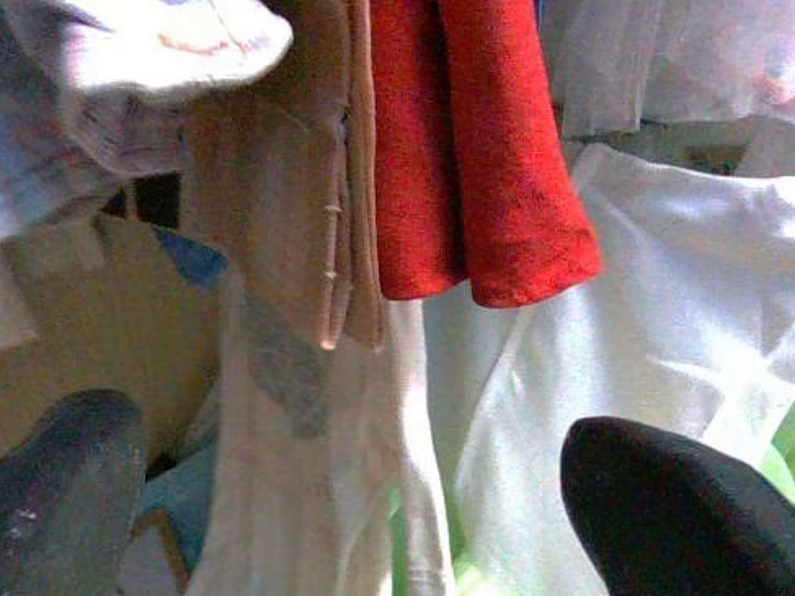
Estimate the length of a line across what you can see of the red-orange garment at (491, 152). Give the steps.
Real span ≈ 4.1 cm
Edges: (375, 155), (558, 151)
Span in pixels = √((558 - 375)² + (155 - 151)²) = 183 px
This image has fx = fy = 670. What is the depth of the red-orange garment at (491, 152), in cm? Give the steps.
Depth = focal length · real span / span in pixels = 670 · 4.1 / 183 = 15.0 cm
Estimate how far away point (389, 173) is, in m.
0.156
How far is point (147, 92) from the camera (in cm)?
11.9
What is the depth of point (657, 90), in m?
0.269
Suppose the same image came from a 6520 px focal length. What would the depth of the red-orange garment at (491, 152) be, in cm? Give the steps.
Depth = focal length · real span / span in pixels = 6520 · 4.1 / 183 = 146.1 cm
